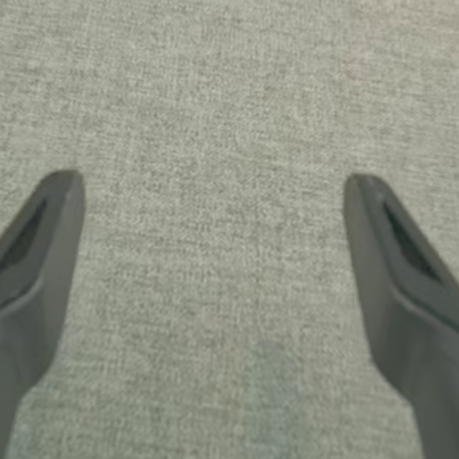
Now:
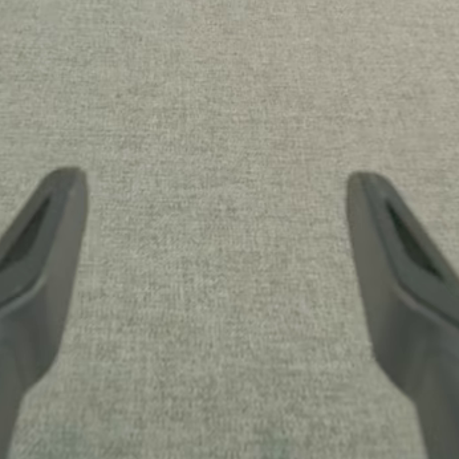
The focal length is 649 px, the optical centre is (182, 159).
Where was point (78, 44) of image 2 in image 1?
out of view
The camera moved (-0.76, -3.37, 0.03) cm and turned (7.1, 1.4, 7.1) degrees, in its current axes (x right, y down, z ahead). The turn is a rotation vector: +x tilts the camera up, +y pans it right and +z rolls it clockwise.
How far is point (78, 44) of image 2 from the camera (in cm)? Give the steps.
Same point in image 1: out of view, so can't triangulate
Depth ≈ 25.2 cm
